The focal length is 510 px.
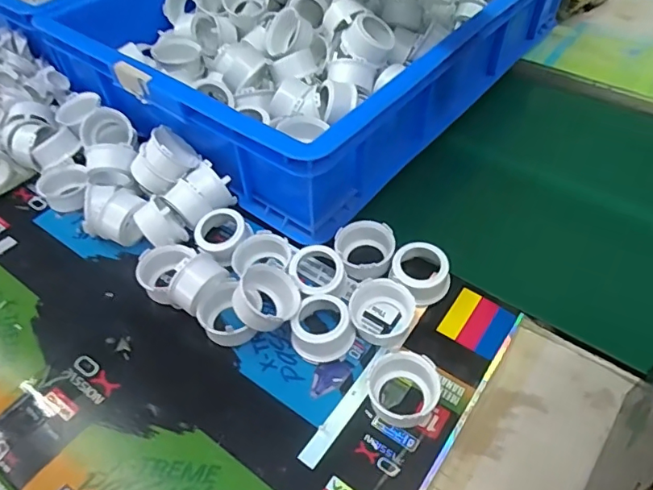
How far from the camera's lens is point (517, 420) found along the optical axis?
1.273 feet

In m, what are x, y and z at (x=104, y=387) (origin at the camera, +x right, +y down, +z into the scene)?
(-0.176, 0.113, 0.406)

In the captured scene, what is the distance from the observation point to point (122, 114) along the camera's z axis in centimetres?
57.3

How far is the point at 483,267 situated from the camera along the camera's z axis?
30.86 inches

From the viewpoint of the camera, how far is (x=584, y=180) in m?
0.712

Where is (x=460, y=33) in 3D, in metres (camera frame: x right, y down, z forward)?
(0.139, -0.218, 0.529)

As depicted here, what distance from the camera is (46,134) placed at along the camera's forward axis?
0.561m

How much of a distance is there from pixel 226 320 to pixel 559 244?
525 millimetres

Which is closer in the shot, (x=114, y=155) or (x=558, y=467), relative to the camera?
(x=558, y=467)

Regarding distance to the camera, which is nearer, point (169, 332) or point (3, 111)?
point (169, 332)

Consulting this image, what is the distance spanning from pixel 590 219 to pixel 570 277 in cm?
9.0

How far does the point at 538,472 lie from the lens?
36.4 centimetres

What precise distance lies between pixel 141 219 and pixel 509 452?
0.370m

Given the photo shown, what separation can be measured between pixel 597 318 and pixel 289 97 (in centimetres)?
55.6

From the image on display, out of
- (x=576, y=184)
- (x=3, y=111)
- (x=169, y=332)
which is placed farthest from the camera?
(x=576, y=184)

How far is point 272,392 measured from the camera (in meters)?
0.408

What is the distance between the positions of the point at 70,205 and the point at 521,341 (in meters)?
0.471

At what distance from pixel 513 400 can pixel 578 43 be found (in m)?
0.590

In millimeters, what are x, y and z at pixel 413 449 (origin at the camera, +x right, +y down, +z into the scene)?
(64, 150, 376)

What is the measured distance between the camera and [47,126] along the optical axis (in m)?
0.578

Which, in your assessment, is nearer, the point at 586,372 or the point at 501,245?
the point at 586,372

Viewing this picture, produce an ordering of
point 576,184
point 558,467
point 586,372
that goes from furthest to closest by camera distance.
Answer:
point 576,184 → point 586,372 → point 558,467

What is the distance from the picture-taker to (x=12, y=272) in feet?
1.615
